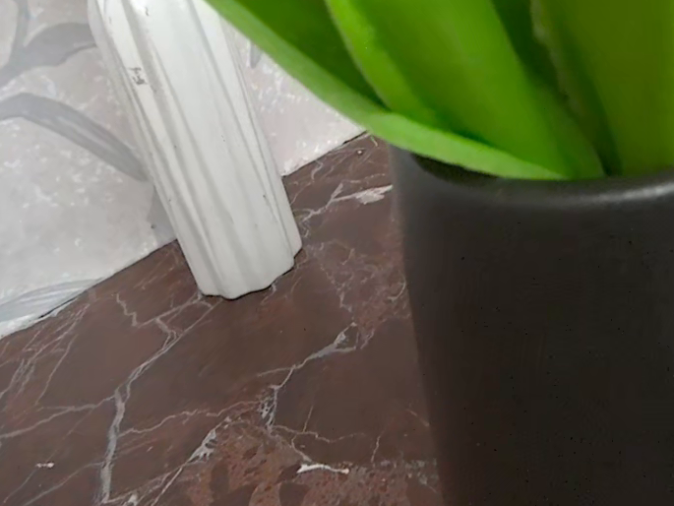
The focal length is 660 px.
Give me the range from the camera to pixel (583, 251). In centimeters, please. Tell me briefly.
Relative to the camera, pixel (583, 251) sits at a depth of 8.3 centimeters.
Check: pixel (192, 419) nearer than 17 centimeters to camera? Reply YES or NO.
NO
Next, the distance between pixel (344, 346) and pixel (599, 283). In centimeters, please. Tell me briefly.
From pixel (344, 346) to pixel (599, 283) it is 32.8 centimeters.
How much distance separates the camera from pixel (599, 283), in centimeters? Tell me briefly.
From where the picture was taken, pixel (599, 283) is about 8.4 centimeters away.
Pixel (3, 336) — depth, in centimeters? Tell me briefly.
From the lens, pixel (3, 336) is about 57.0 centimeters away.
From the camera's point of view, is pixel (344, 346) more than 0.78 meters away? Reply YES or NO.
NO
